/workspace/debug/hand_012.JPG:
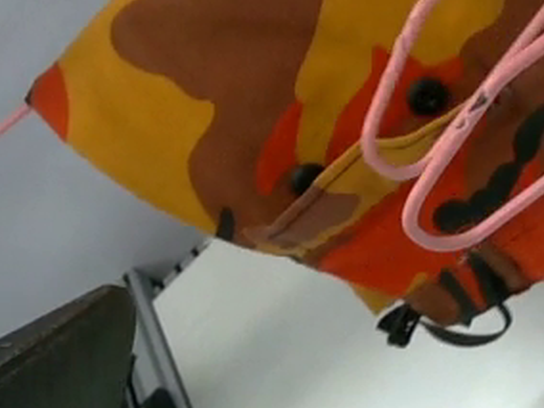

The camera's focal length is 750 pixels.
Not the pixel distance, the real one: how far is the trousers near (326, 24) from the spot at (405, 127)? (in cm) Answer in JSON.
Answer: {"answer_cm": 6.0}
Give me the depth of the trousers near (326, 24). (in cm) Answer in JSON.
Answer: {"answer_cm": 32.0}
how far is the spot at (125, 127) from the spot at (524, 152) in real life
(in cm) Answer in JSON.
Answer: {"answer_cm": 19.1}
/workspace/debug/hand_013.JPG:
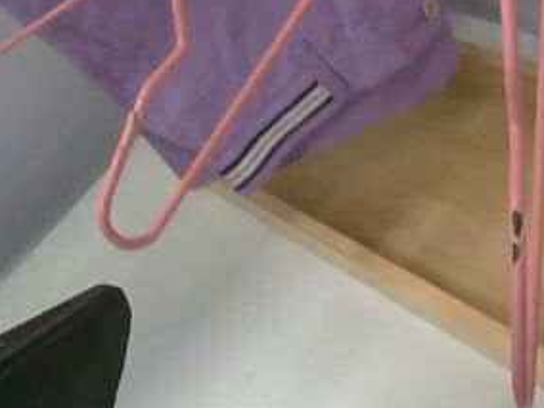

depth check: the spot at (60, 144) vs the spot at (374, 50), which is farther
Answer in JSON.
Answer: {"answer": "spot at (60, 144)"}
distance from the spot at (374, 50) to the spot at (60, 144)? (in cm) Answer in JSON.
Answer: {"answer_cm": 54.1}
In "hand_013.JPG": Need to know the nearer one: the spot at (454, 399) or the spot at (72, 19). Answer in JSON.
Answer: {"answer": "spot at (72, 19)"}
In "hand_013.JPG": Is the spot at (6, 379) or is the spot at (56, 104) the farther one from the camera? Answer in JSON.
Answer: {"answer": "spot at (56, 104)"}
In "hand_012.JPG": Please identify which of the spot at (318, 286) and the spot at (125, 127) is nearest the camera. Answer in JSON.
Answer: {"answer": "spot at (125, 127)"}
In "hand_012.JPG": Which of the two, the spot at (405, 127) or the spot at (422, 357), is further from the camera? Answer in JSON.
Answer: {"answer": "spot at (422, 357)"}
